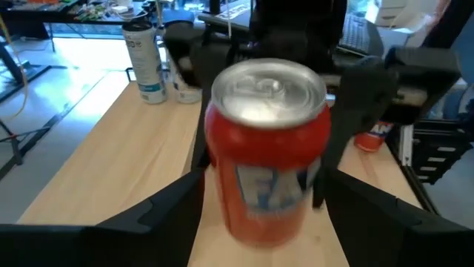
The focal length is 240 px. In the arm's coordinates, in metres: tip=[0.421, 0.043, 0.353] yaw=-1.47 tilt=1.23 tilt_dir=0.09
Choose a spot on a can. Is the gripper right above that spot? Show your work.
Can: at (270, 148)
Where the gripper would land: (261, 177)
Gap right in the image ≈ 0.003 m
Gap up in the image ≈ 0.003 m
Image right, in the arm's axes = (cos(yaw), sin(yaw)) = (cos(-1.47), sin(-1.47)) = (0.101, -0.995)
Image up, in the arm's axes = (-sin(yaw), cos(yaw)) = (0.995, 0.101)
Move = gap right * image right + gap up * image up = 0.003 * (0.101, -0.995) + 0.003 * (0.995, 0.101) = (0.003, -0.003) m
Goal = tip + move = (0.421, 0.043) + (0.003, -0.003) = (0.424, 0.040) m
Distance to move = sqrt(0.003^2 + (-0.003)^2) = 0.004 m
Lined up (within 0.02 m)? 0.004 < 0.02, so yes
